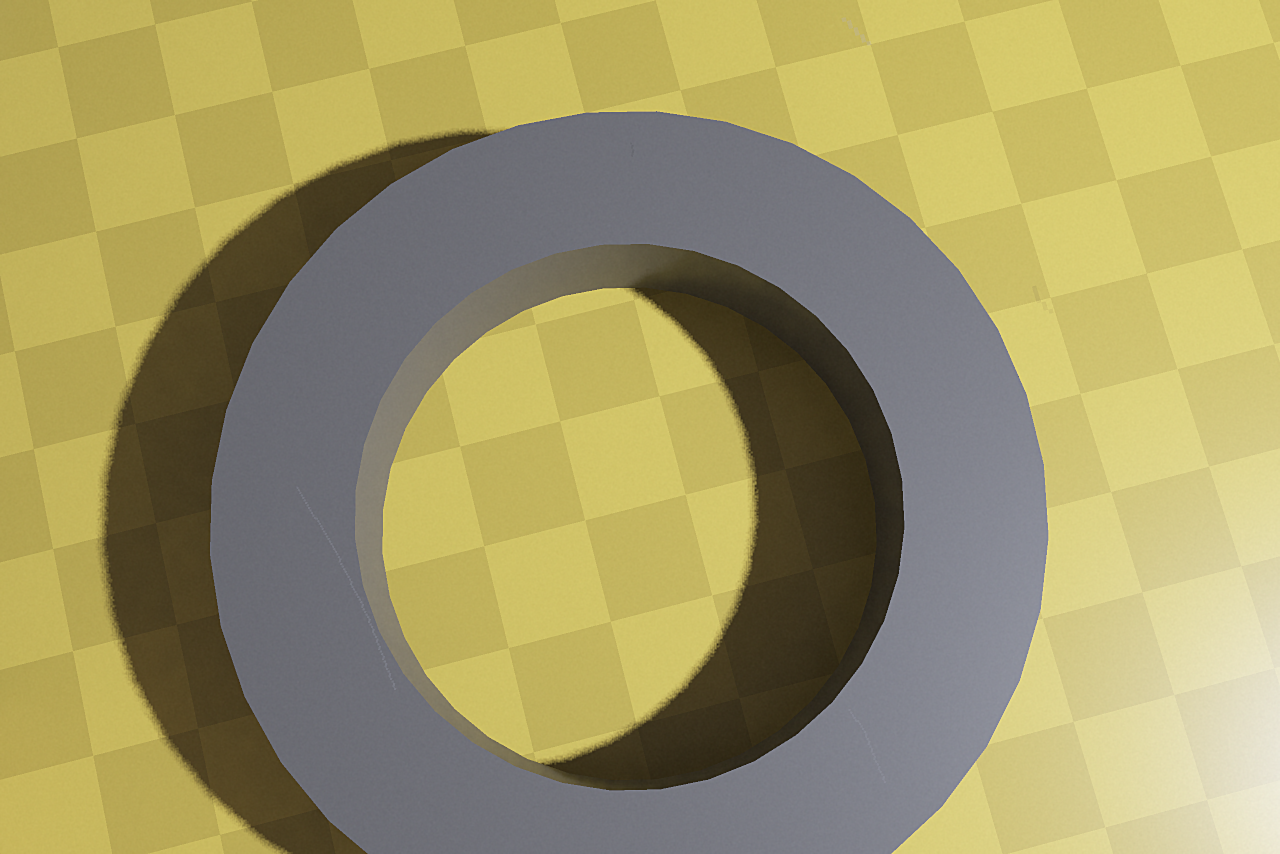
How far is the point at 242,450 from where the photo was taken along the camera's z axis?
21.2 cm

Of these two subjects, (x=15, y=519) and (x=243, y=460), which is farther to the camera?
(x=15, y=519)

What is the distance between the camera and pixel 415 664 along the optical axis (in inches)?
8.88

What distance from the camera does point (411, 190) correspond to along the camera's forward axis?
0.718 ft

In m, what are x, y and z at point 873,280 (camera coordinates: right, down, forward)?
(0.033, -0.021, 0.217)

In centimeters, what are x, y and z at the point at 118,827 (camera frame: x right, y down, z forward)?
(-7.7, 5.9, 22.7)

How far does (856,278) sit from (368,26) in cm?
9.2

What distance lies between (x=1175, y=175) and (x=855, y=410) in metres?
0.07

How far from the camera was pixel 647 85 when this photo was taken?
0.25 meters

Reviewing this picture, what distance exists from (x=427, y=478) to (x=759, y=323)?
0.187ft

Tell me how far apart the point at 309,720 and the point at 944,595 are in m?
0.09

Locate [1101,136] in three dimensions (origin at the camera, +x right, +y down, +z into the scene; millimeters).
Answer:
(74, -47, 246)

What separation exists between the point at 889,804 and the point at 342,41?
0.15 m

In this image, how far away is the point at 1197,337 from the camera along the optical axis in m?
0.24

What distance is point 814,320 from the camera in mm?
219

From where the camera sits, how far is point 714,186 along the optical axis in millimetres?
219

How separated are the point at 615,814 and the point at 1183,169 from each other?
5.36 inches

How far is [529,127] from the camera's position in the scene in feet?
0.72

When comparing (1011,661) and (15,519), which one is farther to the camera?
(15,519)

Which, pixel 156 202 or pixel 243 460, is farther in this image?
pixel 156 202

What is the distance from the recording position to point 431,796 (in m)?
0.20
